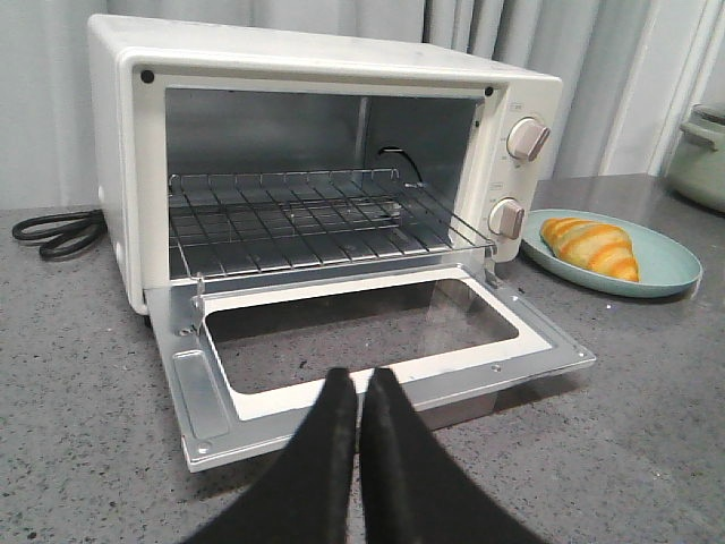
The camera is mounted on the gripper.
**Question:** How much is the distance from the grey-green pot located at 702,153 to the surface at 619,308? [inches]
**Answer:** Roughly 19.2 inches.

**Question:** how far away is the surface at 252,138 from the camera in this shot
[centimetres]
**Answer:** Roughly 60.4 centimetres.

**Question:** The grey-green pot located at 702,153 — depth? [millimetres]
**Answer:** It's about 889 millimetres away.

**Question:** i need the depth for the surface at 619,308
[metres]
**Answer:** Roughly 0.552 metres from the viewpoint.

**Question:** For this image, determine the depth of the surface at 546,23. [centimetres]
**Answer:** The camera is 80.5 centimetres from the surface at 546,23.

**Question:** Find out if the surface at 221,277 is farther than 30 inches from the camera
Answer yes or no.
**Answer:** no

